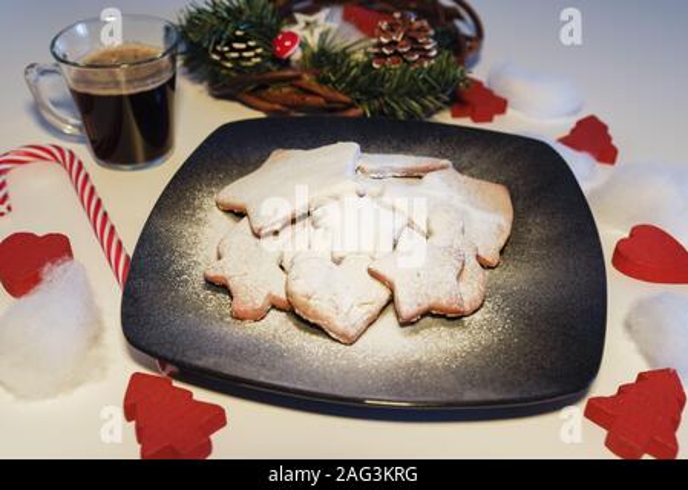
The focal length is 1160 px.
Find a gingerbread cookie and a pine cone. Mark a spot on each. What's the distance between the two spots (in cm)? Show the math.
Gingerbread cookie: pixel (291, 184), depth ≈ 67.2 cm
Pine cone: pixel (403, 42), depth ≈ 78.9 cm
Gap in the image plane ≈ 12.5 cm
Depth gap = 78.9 - 67.2 = 11.7 cm
Straight-line distance = sqrt(gap in the image plane^2 + depth gap^2) = sqrt(12.5^2 + 11.7^2) = 17.1 cm
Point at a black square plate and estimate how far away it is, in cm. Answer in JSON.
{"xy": [388, 357], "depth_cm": 60.5}
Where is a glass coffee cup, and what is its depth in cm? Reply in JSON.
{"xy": [115, 89], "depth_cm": 72.4}
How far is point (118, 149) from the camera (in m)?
0.758
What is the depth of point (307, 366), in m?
0.597
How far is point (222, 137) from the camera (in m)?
0.735
